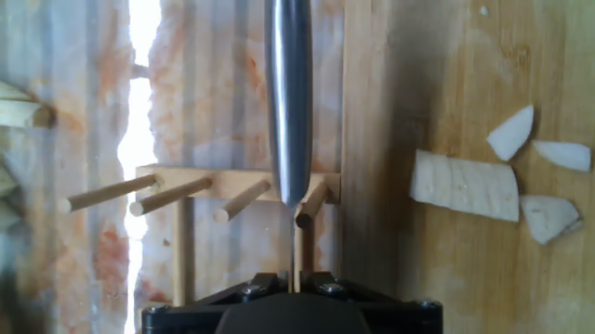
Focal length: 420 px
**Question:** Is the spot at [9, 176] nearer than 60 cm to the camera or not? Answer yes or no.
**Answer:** yes

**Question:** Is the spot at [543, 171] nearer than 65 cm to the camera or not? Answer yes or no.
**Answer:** yes

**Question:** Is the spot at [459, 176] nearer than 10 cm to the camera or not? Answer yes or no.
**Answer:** no

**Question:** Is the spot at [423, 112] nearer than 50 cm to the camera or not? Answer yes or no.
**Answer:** yes

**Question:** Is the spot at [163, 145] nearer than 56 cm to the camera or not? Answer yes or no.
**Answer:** yes

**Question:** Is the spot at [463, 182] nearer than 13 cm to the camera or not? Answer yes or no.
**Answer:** no

